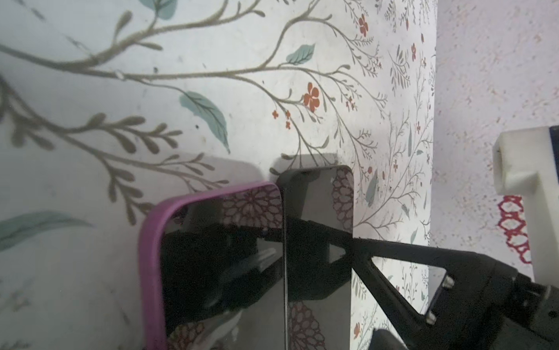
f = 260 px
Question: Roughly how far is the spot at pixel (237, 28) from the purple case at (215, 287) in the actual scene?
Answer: The actual distance between the spot at pixel (237, 28) and the purple case at (215, 287) is close to 10.0 centimeters.

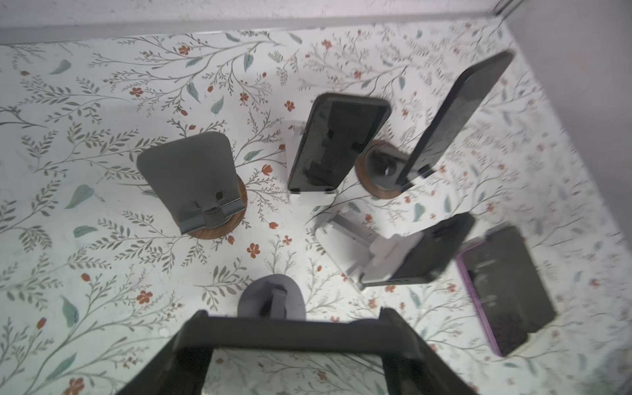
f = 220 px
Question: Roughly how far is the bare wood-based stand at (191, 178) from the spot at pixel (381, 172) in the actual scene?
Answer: The actual distance between the bare wood-based stand at (191, 178) and the spot at pixel (381, 172) is close to 26.8 centimeters.

